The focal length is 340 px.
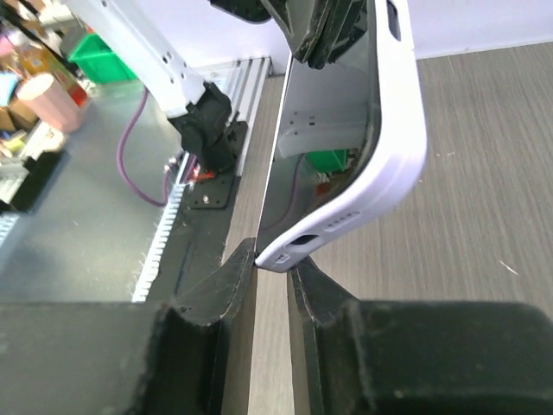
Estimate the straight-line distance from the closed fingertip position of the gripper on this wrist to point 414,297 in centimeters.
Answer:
32.0

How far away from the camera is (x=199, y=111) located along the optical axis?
480mm

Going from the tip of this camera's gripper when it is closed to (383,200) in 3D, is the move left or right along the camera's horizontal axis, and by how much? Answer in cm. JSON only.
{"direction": "right", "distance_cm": 2.7}

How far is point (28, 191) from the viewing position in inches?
27.23

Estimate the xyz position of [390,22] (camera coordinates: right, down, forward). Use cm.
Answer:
(3.1, -5.0, 9.0)

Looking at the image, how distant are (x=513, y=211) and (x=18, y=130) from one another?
2.987 m

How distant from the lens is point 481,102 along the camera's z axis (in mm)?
547

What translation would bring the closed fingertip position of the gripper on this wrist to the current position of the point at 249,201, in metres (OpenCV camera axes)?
(-0.044, -0.027, 0.402)

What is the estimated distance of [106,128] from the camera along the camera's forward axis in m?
0.769

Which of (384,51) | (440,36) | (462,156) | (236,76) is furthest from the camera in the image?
(236,76)

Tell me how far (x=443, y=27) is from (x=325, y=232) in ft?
2.379

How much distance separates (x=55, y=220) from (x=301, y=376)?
71.7 cm

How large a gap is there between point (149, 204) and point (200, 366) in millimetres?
594

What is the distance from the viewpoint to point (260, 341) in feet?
1.389

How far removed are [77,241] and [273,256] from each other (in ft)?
1.988

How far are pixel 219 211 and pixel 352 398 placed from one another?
0.529 m

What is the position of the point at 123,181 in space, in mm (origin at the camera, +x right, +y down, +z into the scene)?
(-300, -49, 653)

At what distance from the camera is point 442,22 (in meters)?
0.638

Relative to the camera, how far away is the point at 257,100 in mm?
692

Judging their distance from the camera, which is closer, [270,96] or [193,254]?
[193,254]

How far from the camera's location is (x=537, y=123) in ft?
1.638

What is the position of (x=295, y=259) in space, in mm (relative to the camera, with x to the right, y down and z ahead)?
(6, 17, 108)

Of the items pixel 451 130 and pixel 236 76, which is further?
pixel 236 76

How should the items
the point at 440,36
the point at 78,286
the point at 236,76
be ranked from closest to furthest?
1. the point at 78,286
2. the point at 440,36
3. the point at 236,76

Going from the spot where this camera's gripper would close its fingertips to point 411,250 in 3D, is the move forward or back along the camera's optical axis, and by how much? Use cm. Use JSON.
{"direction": "forward", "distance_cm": 29.0}

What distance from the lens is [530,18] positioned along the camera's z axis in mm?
612

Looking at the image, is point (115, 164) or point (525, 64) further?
point (115, 164)
